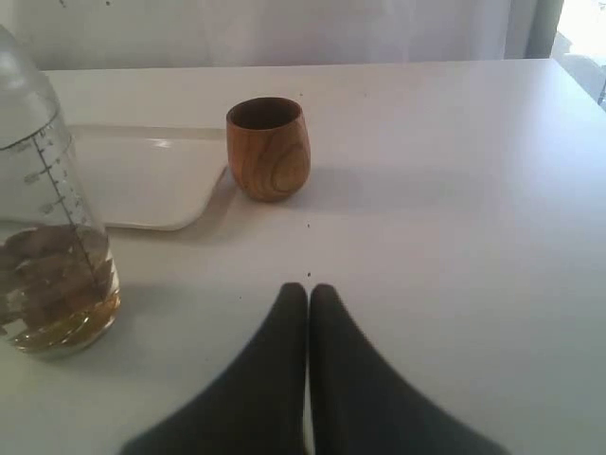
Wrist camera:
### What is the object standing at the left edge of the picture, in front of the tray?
a clear container with amber-tinted contents

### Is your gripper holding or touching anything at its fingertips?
No, nothing is visible at the tips of my gripper's fingers.

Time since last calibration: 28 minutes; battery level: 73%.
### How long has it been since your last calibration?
It has been 28 minutes since my last calibration.

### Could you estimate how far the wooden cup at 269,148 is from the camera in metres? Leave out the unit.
0.389

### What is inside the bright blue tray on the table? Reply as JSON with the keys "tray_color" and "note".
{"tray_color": "white", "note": "The tray is white, not bright blue, and nothing can be seen in the visible part of it."}

